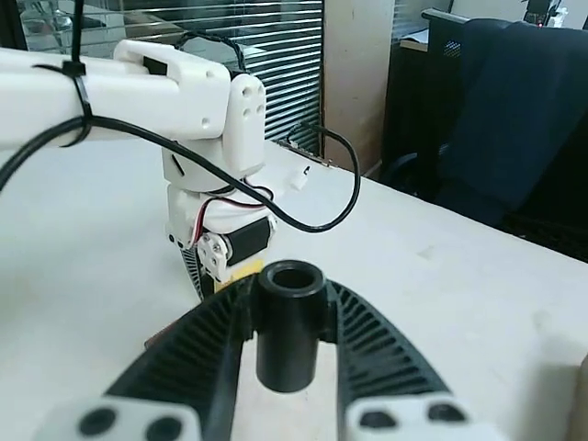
**Question:** depth from camera for pixel (155, 377)
(in inches) Number only.
**Answer:** 3.4

**Question:** What's the camera's distance to pixel (492, 176)? (in inches) Number only.
**Answer:** 19.4

**Question:** What is the Euclidean distance between pixel (388, 299) and pixel (322, 84)? (in inches) Number only.
**Answer:** 43.4

